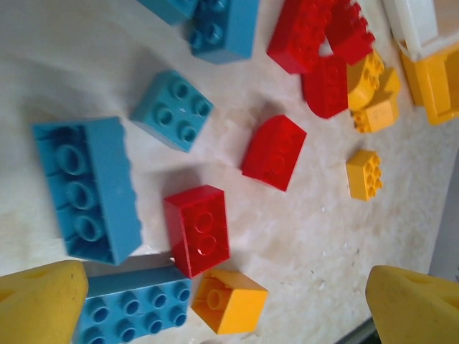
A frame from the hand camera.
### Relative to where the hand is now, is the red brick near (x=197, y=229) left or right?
Left

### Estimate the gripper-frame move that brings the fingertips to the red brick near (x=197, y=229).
Left 17 millimeters / down 31 millimeters / forward 66 millimeters

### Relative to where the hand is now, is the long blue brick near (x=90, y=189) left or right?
Left

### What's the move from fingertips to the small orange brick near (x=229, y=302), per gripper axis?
Right 2 millimeters / down 83 millimeters / forward 58 millimeters

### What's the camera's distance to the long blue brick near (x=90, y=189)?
119 millimeters

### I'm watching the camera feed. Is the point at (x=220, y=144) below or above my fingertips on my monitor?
Above

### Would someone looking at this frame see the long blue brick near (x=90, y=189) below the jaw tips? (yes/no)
No

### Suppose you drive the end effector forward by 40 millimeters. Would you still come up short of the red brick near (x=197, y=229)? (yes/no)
Yes

